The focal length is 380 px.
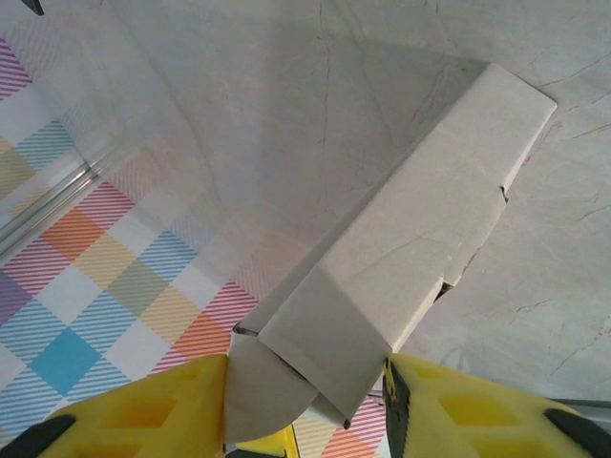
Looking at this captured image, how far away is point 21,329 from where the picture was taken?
68.2 centimetres

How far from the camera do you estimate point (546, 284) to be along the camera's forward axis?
20.4 cm

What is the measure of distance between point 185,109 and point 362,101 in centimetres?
18.0

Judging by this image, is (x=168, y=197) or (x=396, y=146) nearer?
(x=396, y=146)

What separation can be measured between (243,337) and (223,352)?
69.0 centimetres

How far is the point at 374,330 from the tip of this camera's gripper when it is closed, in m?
0.020

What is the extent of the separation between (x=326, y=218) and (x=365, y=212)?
197 mm

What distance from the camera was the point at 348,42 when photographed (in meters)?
0.166

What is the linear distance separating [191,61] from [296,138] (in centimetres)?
8.9

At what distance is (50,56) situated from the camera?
0.414 meters

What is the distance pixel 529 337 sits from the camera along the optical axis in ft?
0.823

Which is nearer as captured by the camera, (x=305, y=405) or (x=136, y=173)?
(x=305, y=405)

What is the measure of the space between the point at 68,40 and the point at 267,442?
0.389 m

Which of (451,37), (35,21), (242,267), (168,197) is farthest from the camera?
(242,267)

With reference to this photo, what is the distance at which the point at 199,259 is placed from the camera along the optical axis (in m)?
0.789

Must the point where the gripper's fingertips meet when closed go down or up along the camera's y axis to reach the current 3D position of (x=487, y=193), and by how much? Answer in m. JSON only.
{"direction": "up", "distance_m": 0.046}

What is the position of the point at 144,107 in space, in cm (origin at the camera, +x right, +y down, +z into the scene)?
(-15.0, -11.8, 35.8)

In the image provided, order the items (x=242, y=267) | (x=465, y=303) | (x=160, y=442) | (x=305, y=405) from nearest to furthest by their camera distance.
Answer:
1. (x=160, y=442)
2. (x=305, y=405)
3. (x=465, y=303)
4. (x=242, y=267)

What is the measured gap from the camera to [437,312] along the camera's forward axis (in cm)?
30.5

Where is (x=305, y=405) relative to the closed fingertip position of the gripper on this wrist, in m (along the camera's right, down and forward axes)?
(0.000, 0.005, -0.007)

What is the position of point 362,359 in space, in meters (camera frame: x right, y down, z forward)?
(0.015, 0.031, 0.090)

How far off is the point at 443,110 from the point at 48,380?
78.2 cm

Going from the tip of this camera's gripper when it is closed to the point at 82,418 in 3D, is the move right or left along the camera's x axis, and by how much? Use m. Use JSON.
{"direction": "left", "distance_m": 0.038}

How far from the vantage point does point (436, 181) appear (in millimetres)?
112

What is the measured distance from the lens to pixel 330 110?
20.6cm

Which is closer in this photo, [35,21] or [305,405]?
[305,405]

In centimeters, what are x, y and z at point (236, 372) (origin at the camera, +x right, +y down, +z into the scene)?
(-1.5, 3.3, 8.7)
